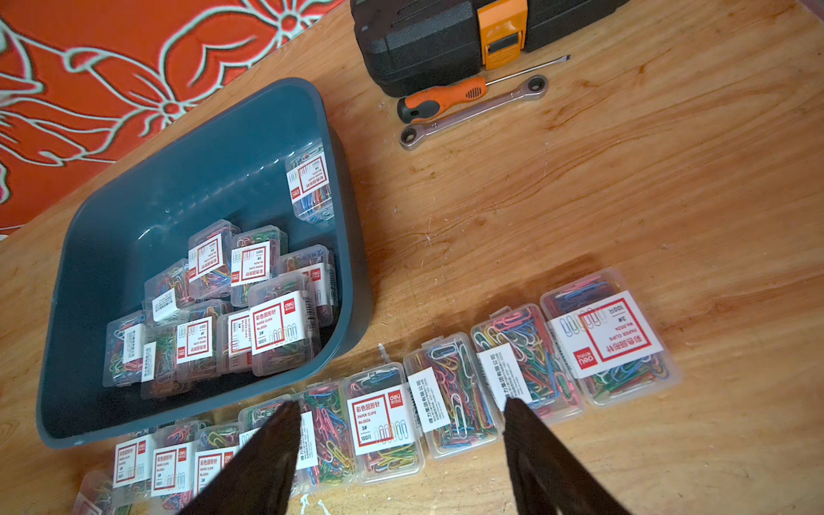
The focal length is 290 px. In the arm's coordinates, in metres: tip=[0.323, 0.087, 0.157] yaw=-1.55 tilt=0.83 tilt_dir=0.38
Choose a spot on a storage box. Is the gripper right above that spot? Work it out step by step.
Storage box: at (201, 178)
Spot straight below the gripper: (466, 380)
Offset right in the image: about -0.296 m
Offset up in the image: about 0.195 m
Image right, in the arm's axes = (cos(yaw), sin(yaw)) = (cos(-1.55), sin(-1.55)) = (0.021, -1.000)
Image up, in the arm's axes = (-sin(yaw), cos(yaw)) = (1.000, 0.021)
Move = offset right * image right + offset up * image up = -0.296 * (0.021, -1.000) + 0.195 * (1.000, 0.021) = (0.189, 0.300) m
Goal = tip + move = (0.323, 0.087) + (0.189, 0.300) = (0.512, 0.387) m
Length of the move = sqrt(0.189^2 + 0.300^2) = 0.355 m
Lined up (within 0.02 m)? 0.355 >= 0.02, so no
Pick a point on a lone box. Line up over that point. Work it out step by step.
Lone box: at (309, 178)
Spot straight below the gripper: (466, 380)
Offset right in the image: about -0.144 m
Offset up in the image: about 0.169 m
Image right, in the arm's axes = (cos(yaw), sin(yaw)) = (cos(-1.55), sin(-1.55)) = (0.021, -1.000)
Image up, in the arm's axes = (-sin(yaw), cos(yaw)) = (1.000, 0.021)
Move = offset right * image right + offset up * image up = -0.144 * (0.021, -1.000) + 0.169 * (1.000, 0.021) = (0.166, 0.148) m
Goal = tip + move = (0.323, 0.087) + (0.166, 0.148) = (0.489, 0.235) m
Length of the move = sqrt(0.166^2 + 0.148^2) = 0.222 m
Lined up before the move (within 0.02 m)? 0.222 >= 0.02, so no
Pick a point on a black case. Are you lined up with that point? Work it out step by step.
Black case: at (423, 40)
Spot straight below the gripper: (466, 380)
Offset right in the image: about -0.015 m
Offset up in the image: about 0.249 m
Image right, in the arm's axes = (cos(yaw), sin(yaw)) = (cos(-1.55), sin(-1.55)) = (0.021, -1.000)
Image up, in the arm's axes = (-sin(yaw), cos(yaw)) = (1.000, 0.021)
Move = offset right * image right + offset up * image up = -0.015 * (0.021, -1.000) + 0.249 * (1.000, 0.021) = (0.249, 0.020) m
Goal = tip + move = (0.323, 0.087) + (0.249, 0.020) = (0.572, 0.107) m
Length of the move = sqrt(0.249^2 + 0.020^2) = 0.250 m
Lined up (within 0.02 m)? 0.250 >= 0.02, so no
